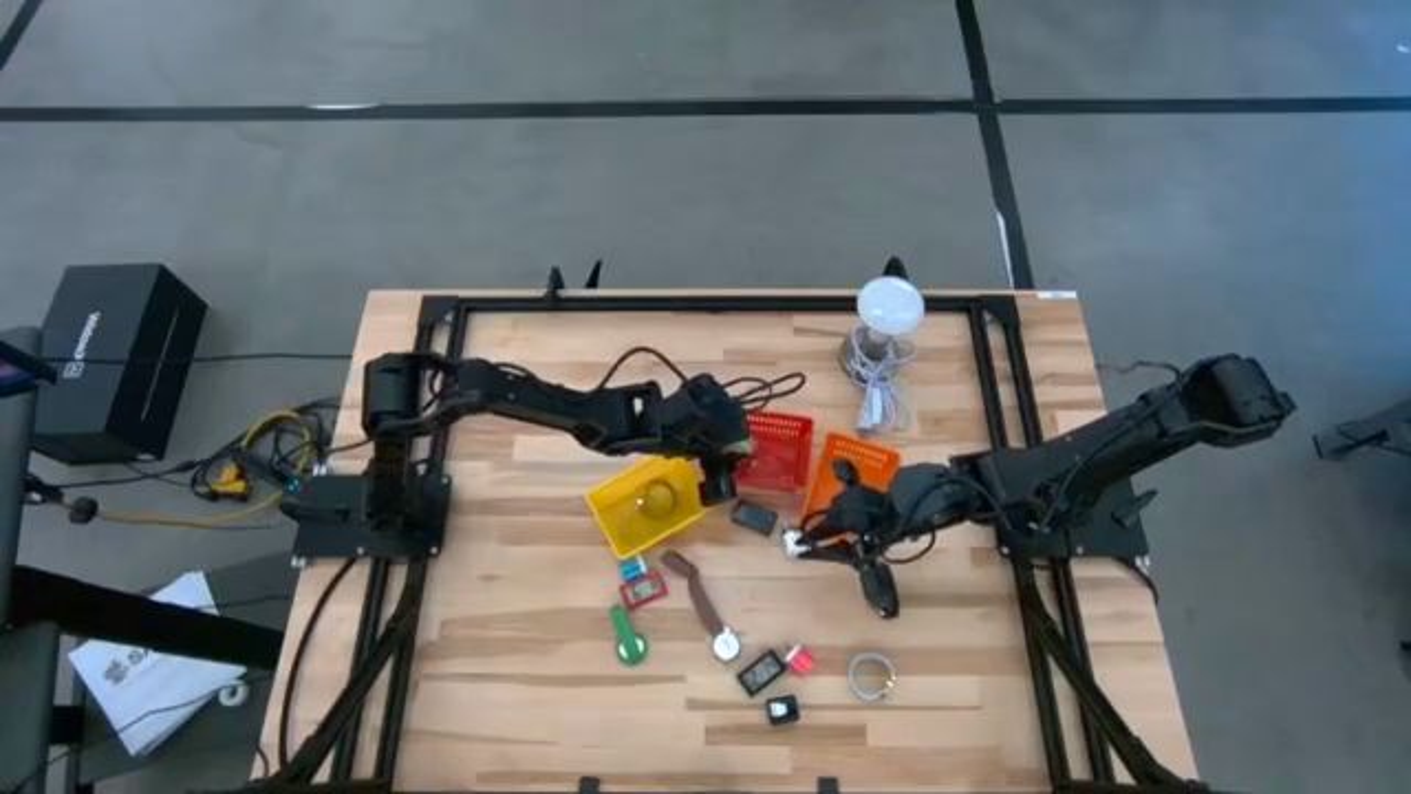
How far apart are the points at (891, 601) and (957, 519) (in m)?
0.121
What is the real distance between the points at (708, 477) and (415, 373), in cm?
39.9
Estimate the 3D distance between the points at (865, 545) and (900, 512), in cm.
5.9
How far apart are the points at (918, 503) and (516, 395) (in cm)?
43.8
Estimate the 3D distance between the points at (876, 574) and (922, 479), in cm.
13.0
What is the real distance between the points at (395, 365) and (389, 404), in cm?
4.5
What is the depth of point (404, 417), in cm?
70.4
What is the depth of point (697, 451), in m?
0.932
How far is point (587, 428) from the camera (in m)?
0.811
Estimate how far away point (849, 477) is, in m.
0.870
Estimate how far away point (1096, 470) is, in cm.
84.3
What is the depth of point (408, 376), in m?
0.715
